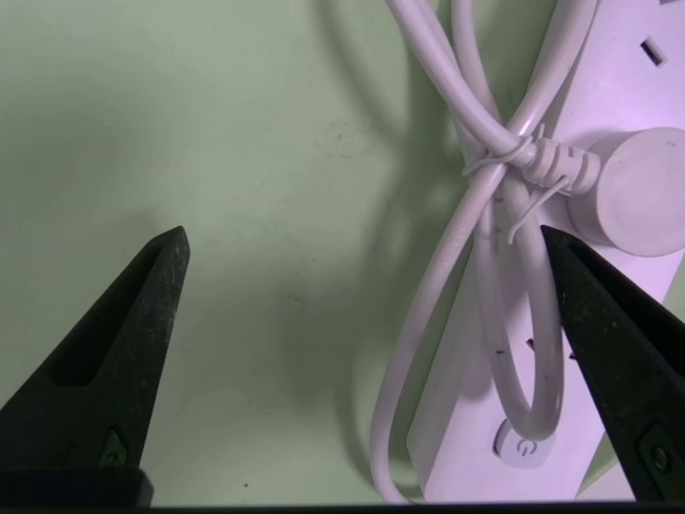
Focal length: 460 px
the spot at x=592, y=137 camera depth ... 12.3 cm
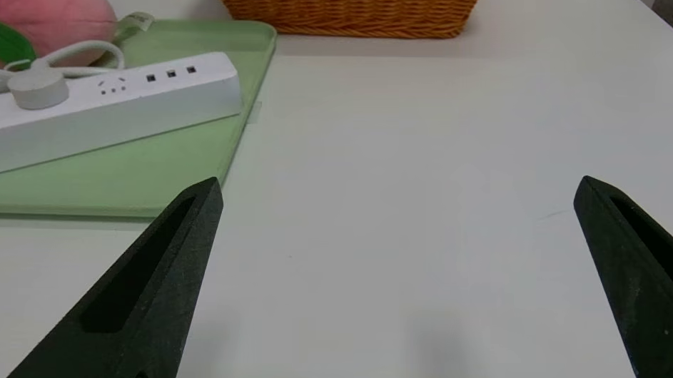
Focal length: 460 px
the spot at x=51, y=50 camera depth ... 36.4 cm
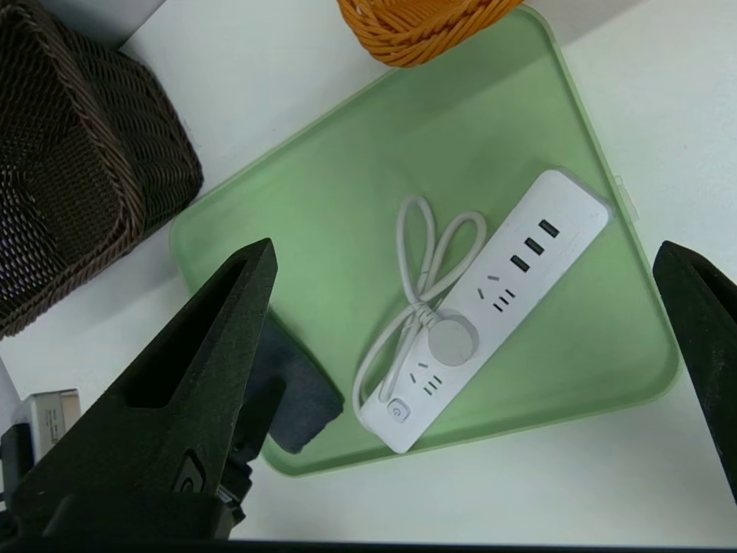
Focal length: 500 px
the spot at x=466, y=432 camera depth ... 38.0 cm
